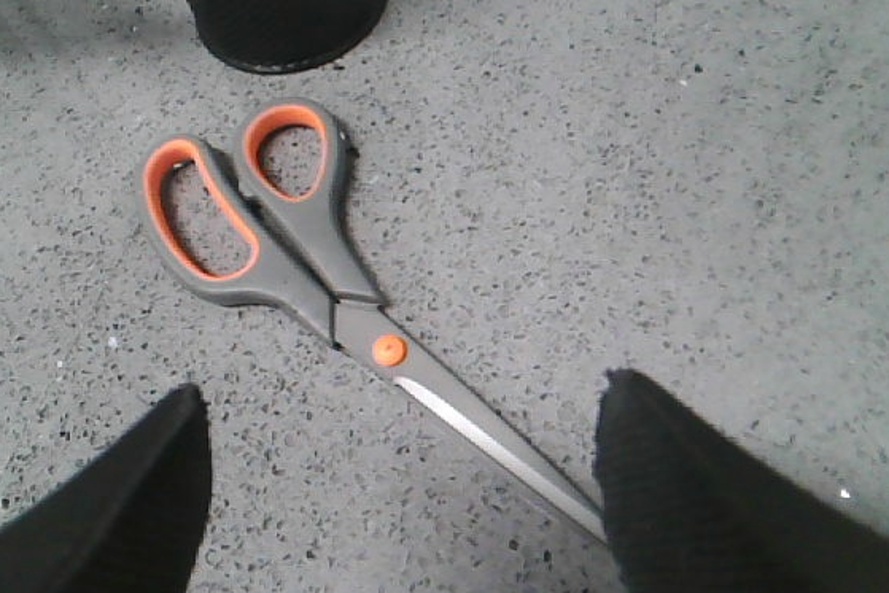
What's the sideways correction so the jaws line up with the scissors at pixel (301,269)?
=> 3.4 cm to the left
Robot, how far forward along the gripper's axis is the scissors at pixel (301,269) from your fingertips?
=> approx. 13.5 cm
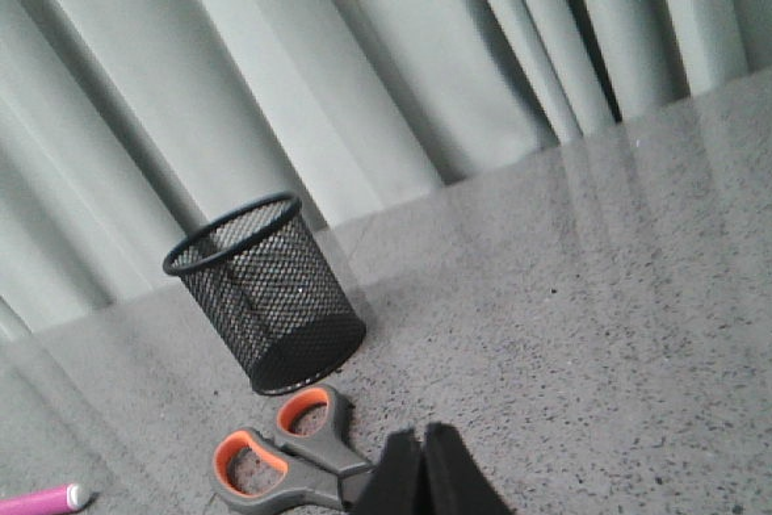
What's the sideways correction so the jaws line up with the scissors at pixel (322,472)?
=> 4.5 cm to the left
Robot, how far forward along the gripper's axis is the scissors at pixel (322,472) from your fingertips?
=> approx. 14.8 cm
